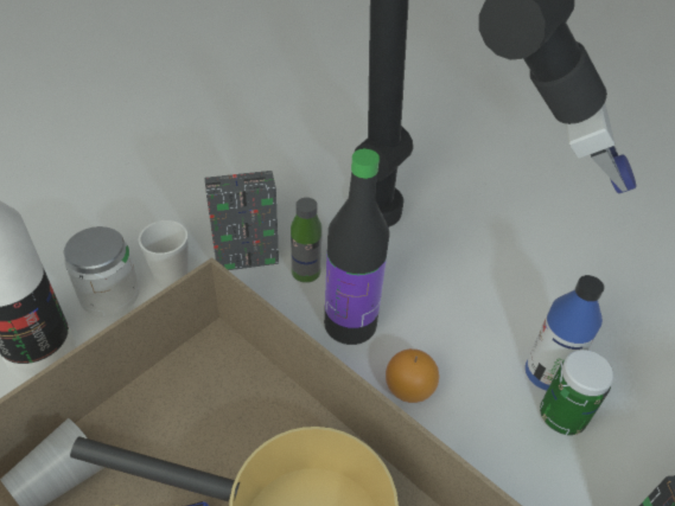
Q1. I need to know: is the bottle seen at column 566, row 330 over 0.4 m from the camera? Yes or no?
A1. yes

Q2. Could you estimate how far the spot at pixel column 243, row 411 is from the camera? Reply in plain English.
A2. It's 0.83 m away.

Q3. I'm trying to figure out if the spot at pixel column 91, row 241 or the spot at pixel column 566, row 371 is closer to the camera. Which? Reply in plain English.
A3. It looks like the spot at pixel column 566, row 371 is nearer.

Q4. Depth to the spot at pixel column 553, row 404, please. Reply in plain English.
A4. It's 0.80 m away.

Q5. More than 0.5 m between the camera and the spot at pixel column 256, row 391? Yes or no?
A5. yes

Q6. is the spot at pixel column 350, row 392 behind the spot at pixel column 575, row 203 depth-wise
Yes or no?
A6. no

